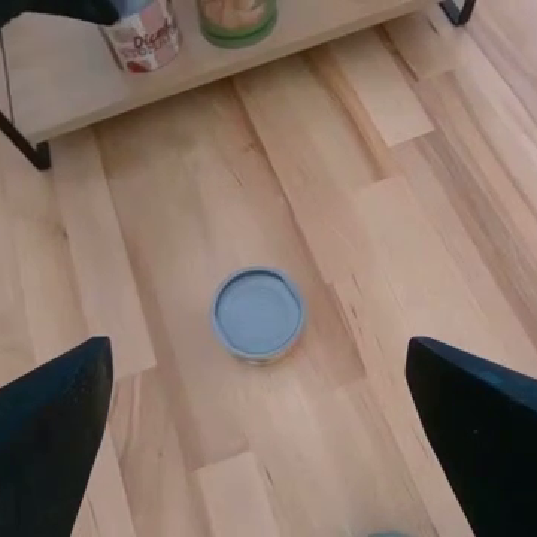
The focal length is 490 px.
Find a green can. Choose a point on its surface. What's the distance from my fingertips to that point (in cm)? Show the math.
Where the fingertips would meet: pixel (268, 355), depth ≈ 10.9 cm
Green can: pixel (236, 21), depth ≈ 37.5 cm
Ahead = object depth - fingertip depth = 37.5 - 10.9 = 26.6 cm
Right of the fingertips ≈ 0.1 cm
Down from the fingertips ≈ -21.4 cm
Total distance = √(ahead² + right² + down²) = √(26.6² + 0.1² + (-21.4)²) = 34.1 cm
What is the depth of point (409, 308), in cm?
34.5
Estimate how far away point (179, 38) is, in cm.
40.6
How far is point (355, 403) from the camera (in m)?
0.33
